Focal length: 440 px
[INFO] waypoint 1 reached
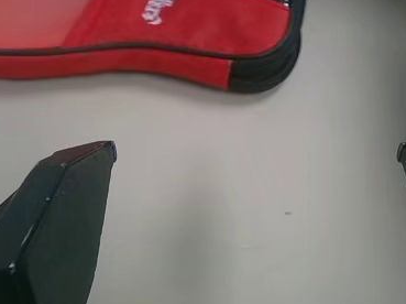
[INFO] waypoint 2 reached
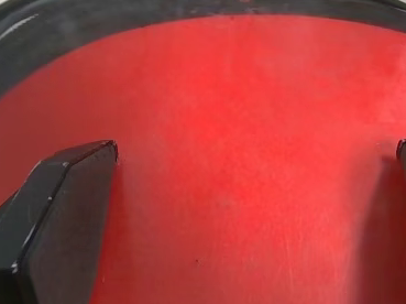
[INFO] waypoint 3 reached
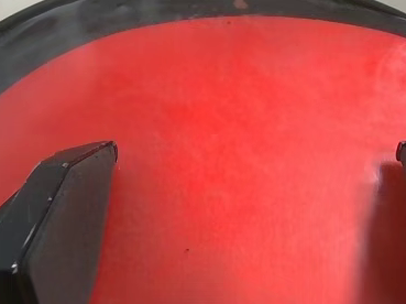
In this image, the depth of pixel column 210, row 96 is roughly 12.5 cm.
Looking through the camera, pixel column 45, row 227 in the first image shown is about 6.7 cm away.
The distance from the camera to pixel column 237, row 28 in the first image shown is 22.2 cm.
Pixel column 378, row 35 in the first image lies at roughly 26.8 cm from the camera.
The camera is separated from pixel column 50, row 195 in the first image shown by 7.0 cm.
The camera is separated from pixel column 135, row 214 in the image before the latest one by 10.3 cm.
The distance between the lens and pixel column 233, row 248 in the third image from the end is 19.1 cm.
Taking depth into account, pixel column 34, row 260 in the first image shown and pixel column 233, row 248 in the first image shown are 13.5 cm apart.
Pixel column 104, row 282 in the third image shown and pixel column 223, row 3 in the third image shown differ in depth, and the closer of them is pixel column 104, row 282 in the third image shown.
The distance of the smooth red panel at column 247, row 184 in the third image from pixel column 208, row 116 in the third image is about 2.4 cm.
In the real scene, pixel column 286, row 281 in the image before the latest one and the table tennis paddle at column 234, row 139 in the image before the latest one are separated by 3.6 cm, point to point.
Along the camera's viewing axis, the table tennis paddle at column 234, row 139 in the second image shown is 10.9 cm out.
